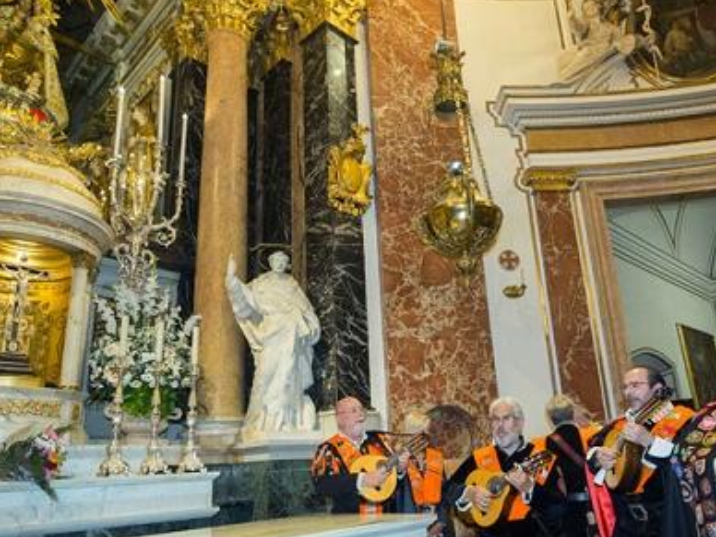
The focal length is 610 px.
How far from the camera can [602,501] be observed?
359 centimetres

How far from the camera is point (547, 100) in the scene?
25.1ft

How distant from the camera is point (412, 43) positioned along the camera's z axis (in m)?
7.61

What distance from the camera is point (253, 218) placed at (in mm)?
7215

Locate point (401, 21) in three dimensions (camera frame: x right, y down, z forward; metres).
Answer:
(0.55, -3.06, 7.67)

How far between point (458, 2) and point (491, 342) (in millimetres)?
4862

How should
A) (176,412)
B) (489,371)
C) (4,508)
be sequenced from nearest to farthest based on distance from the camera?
(4,508), (176,412), (489,371)

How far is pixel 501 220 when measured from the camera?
21.4 ft

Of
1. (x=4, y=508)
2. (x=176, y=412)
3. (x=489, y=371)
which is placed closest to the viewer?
(x=4, y=508)

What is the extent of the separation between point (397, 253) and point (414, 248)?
22 cm

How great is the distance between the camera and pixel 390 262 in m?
6.45

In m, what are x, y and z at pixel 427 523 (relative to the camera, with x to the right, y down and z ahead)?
(0.29, 1.07, 2.52)

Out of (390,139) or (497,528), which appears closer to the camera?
(497,528)

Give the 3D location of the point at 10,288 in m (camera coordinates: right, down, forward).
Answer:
(-3.22, 0.19, 5.92)

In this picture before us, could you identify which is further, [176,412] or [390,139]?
[390,139]

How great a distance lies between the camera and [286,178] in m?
7.01

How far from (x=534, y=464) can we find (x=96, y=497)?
8.39 feet

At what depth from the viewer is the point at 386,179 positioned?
677 centimetres

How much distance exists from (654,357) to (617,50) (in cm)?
552

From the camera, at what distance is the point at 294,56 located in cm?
753

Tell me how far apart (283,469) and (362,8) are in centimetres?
544

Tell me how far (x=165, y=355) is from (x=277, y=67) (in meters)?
4.08
